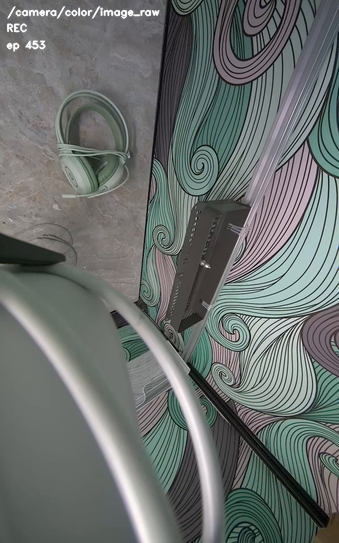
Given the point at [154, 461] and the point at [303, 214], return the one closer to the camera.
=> The point at [303, 214]
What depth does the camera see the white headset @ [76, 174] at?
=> 47.0 centimeters
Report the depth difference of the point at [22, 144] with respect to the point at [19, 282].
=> 39.0 centimeters
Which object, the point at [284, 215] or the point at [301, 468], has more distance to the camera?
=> The point at [301, 468]
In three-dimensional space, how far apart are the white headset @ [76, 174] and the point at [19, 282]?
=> 49.7 centimeters
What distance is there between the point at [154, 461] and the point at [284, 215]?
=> 81.9 centimeters
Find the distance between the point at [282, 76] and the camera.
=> 37.4 centimeters
